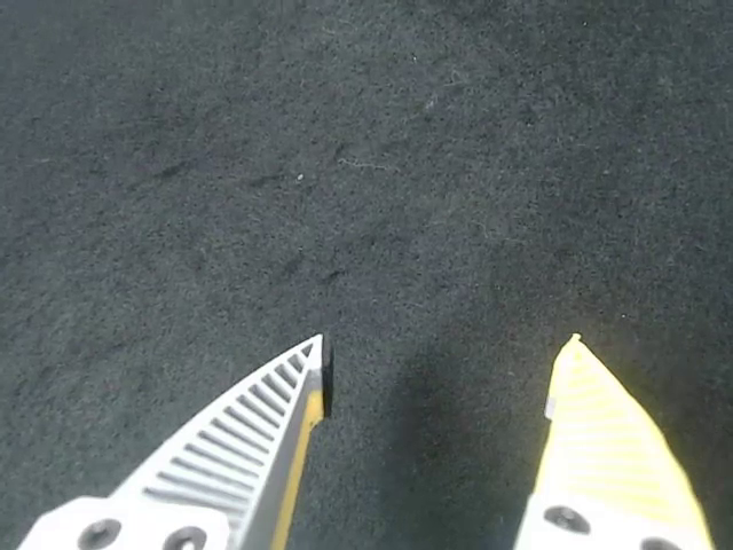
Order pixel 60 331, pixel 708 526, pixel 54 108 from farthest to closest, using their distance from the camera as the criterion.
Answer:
pixel 54 108, pixel 60 331, pixel 708 526

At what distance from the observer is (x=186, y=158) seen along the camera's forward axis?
0.600ft

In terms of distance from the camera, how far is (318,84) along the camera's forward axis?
18.8 cm

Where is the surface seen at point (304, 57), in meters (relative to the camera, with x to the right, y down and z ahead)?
(-0.018, -0.077, 0.191)

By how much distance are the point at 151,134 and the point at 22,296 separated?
2.73 inches

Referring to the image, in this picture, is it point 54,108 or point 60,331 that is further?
point 54,108

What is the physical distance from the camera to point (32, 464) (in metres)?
0.16

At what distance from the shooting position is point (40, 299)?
6.78 inches

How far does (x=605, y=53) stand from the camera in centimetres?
18.6

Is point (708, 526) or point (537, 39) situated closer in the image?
point (708, 526)

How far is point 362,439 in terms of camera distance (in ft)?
0.51

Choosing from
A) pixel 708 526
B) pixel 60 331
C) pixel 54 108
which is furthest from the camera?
pixel 54 108

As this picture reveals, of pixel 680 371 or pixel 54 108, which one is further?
pixel 54 108

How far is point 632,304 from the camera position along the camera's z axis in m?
0.16

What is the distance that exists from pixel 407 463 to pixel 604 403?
68 millimetres

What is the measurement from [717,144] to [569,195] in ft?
0.18

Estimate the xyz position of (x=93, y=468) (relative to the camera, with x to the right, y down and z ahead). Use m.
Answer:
(-0.079, 0.060, 0.158)

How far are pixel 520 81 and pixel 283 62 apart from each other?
0.09 m

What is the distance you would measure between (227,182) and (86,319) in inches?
2.51

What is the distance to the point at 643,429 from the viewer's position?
9.6cm

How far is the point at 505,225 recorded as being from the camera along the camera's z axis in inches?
6.75

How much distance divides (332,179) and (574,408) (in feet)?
0.35

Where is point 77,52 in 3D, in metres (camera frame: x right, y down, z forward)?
(-0.104, -0.081, 0.196)
